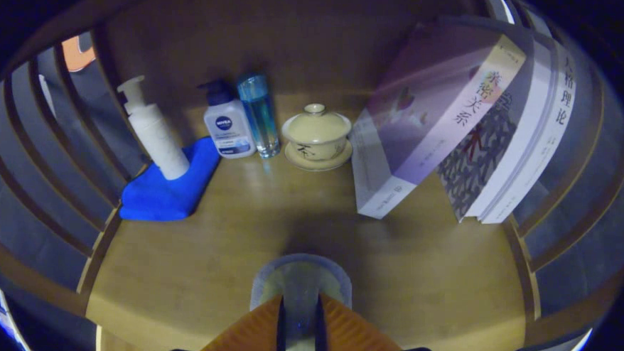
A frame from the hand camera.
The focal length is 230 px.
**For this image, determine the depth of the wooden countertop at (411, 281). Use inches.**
6.4

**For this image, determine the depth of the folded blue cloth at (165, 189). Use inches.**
10.1

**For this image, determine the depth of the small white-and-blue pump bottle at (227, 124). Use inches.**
11.2

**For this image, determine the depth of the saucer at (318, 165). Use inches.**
11.0

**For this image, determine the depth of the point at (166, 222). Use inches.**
9.5

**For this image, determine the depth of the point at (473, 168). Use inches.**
7.3

